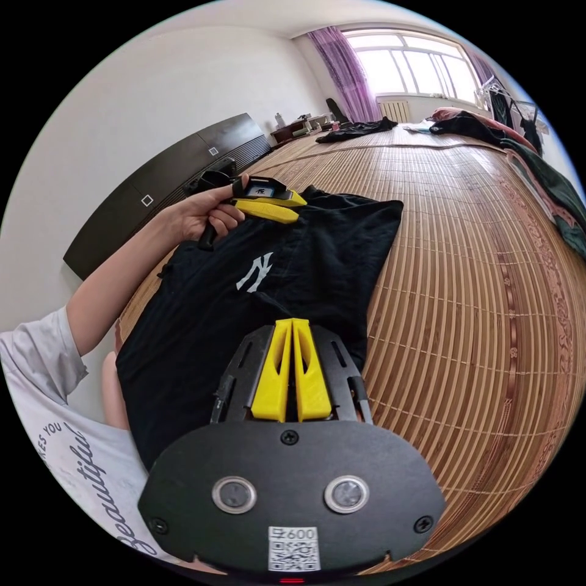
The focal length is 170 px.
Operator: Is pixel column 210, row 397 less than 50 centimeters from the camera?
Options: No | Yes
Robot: Yes
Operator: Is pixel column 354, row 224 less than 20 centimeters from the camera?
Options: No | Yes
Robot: No
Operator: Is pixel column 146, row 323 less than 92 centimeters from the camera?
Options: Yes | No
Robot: Yes
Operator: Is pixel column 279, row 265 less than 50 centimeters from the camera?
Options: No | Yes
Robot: Yes
